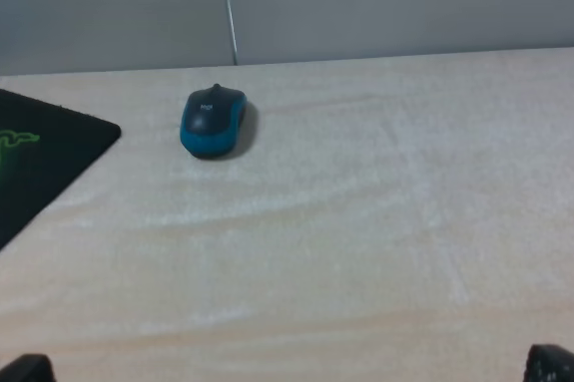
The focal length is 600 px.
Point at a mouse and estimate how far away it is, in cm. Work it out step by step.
Pixel: (213, 120)
Endpoints: (183, 113), (239, 129)
Span in the image = √((239 - 183)² + (129 - 113)²) = 58 px
Actual span ≈ 5.3 cm
Depth = focal length × actual span / span in the image = 600 × 5.3 / 58 = 54.8 cm
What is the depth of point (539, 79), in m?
0.605
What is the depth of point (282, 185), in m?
0.532
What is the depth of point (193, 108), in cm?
55.8
